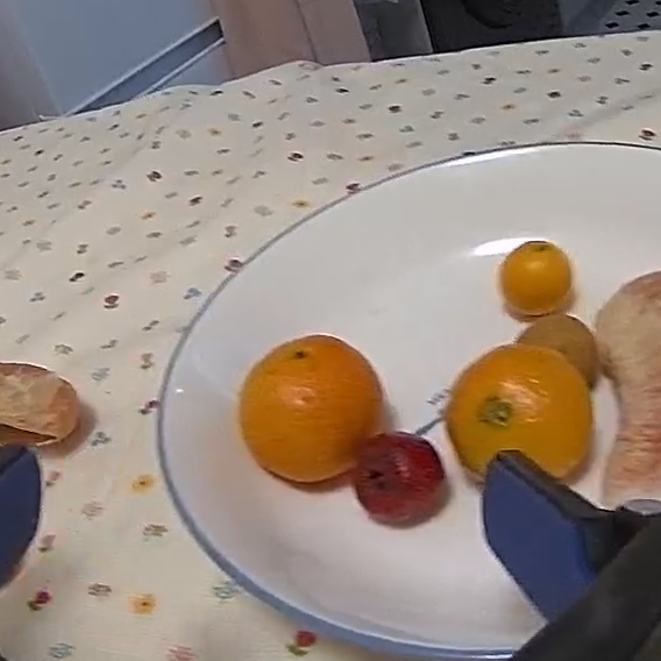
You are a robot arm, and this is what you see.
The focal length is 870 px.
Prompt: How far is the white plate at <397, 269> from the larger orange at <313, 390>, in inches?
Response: 3.4 inches

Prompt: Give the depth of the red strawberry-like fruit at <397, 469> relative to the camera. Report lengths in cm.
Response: 22.3 centimeters

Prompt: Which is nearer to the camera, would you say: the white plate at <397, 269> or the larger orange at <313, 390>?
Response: the larger orange

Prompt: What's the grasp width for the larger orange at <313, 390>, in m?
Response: 0.038 meters

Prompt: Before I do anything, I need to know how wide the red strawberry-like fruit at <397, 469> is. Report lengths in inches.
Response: 1.0 inches

